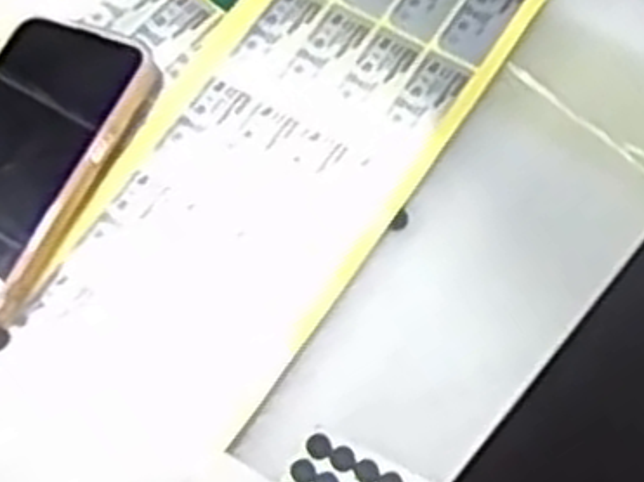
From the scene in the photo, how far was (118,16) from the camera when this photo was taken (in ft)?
1.99

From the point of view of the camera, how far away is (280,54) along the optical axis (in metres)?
0.58

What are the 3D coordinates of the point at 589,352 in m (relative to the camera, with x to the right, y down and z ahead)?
(0.026, 0.011, 0.120)

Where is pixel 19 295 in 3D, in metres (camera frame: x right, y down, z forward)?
(-0.124, 0.023, 0.539)

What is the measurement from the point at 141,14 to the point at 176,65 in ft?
0.10

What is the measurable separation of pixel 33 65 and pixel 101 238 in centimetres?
9.4

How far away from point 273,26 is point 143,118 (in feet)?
0.24

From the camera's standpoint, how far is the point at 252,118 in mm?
563

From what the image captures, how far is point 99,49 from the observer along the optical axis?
0.59 metres

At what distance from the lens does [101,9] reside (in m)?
0.60

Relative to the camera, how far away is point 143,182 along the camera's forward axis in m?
0.56

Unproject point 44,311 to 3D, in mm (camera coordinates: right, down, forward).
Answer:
(-116, 30, 547)

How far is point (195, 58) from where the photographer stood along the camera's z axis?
1.949 ft

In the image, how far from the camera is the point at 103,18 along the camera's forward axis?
1.986 ft

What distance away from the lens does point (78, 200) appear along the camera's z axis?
21.85 inches
